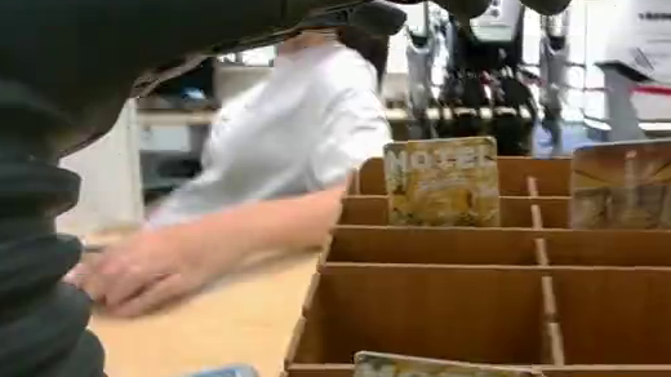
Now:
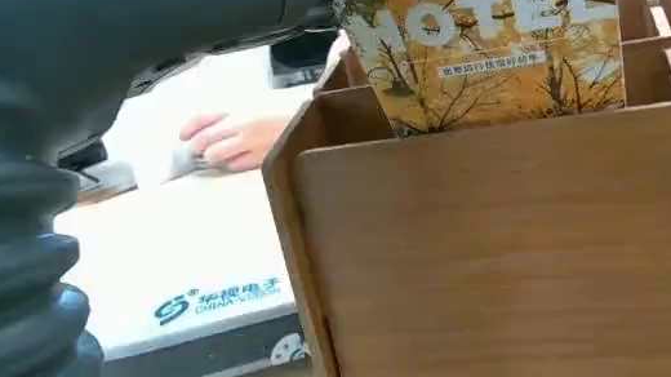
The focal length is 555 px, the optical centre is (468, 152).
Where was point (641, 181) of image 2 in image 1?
out of view
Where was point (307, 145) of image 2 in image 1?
out of view
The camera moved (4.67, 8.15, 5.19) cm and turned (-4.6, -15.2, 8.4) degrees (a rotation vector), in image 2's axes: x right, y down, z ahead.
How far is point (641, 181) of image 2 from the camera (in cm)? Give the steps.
Same point in image 1: out of view, so can't triangulate
Estimated depth ≈ 11.9 cm
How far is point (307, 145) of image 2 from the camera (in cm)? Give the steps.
Same point in image 1: out of view, so can't triangulate
Estimated depth ≈ 15.5 cm
